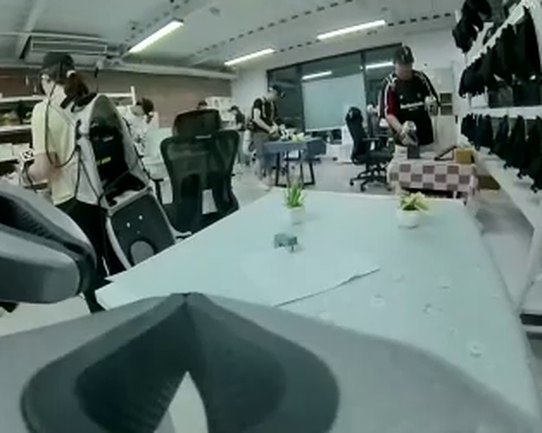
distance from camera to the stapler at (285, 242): 53.5 centimetres
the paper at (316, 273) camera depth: 48.5 centimetres
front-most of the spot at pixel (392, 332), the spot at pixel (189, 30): the spot at pixel (392, 332)
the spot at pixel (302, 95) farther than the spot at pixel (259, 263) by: 500.9 centimetres
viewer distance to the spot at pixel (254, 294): 43.0 centimetres
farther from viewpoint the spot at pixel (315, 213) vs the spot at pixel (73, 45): the spot at pixel (73, 45)
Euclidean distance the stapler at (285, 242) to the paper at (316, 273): 8.8 centimetres
